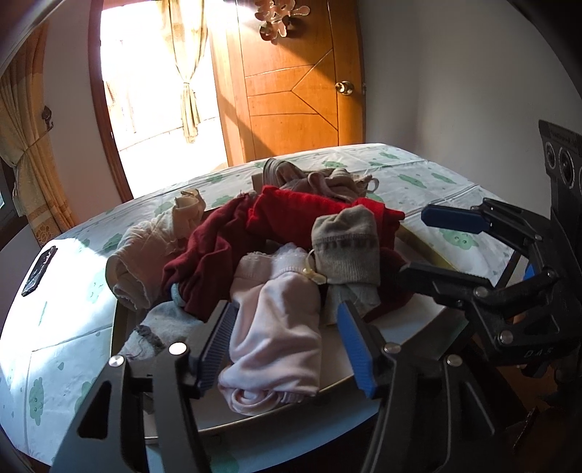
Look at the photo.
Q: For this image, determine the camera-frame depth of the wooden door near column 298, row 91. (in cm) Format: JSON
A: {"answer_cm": 84.4}
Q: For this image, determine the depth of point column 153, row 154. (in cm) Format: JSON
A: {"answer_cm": 212.6}
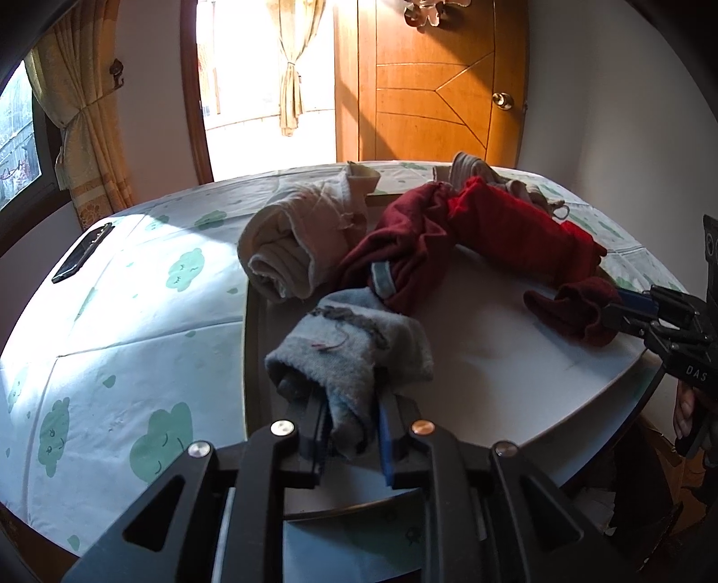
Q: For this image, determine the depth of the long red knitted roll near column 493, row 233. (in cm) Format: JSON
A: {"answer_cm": 19.3}
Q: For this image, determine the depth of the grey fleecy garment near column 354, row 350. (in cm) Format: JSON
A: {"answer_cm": 10.5}
